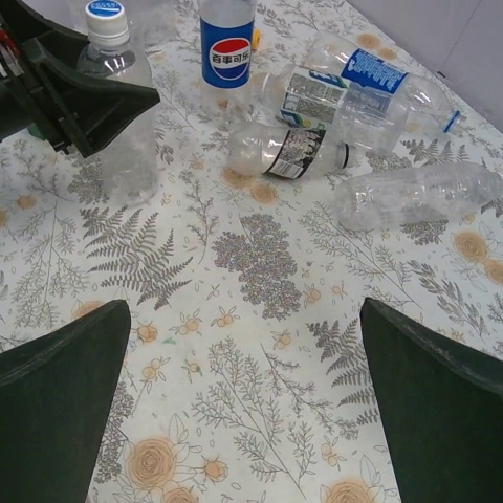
- Does reaching the Pepsi bottle at (225, 28) mean moving the hand left or right? Tell me briefly.
- Left.
- How much does the wrist need to advance for the fingertips to be even with the cap at (105, 16) (centimetres)? Tell me briefly.
- About 25.5 cm, forward only.
- Does the cap at (105, 16) lie left or right of the jaws? Tell me briefly.
- My answer: left.
